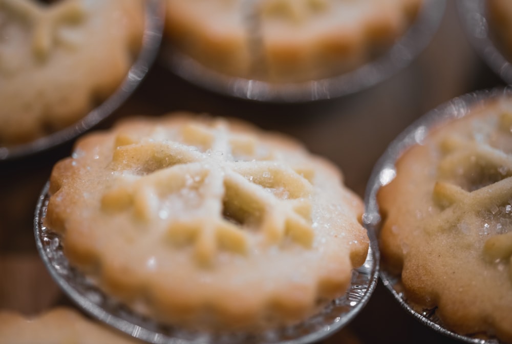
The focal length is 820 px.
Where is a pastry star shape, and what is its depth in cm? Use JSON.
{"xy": [210, 190], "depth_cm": 15.9}
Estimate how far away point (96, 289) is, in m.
0.158
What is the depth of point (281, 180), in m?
0.169
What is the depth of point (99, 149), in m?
0.178
